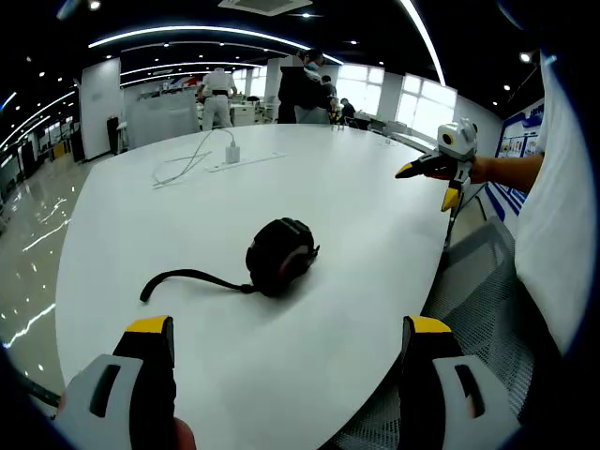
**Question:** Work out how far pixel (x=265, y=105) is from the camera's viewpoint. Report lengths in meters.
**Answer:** The depth is 4.490 meters.

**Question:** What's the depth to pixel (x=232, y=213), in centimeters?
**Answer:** Roughly 37.3 centimeters.

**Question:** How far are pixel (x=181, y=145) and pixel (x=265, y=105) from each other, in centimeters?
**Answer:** ~476.7 centimeters

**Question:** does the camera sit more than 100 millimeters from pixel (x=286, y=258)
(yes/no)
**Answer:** yes

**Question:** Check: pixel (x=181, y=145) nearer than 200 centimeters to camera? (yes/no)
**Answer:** yes

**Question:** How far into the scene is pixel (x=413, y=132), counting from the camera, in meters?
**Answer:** It's about 3.960 meters away.

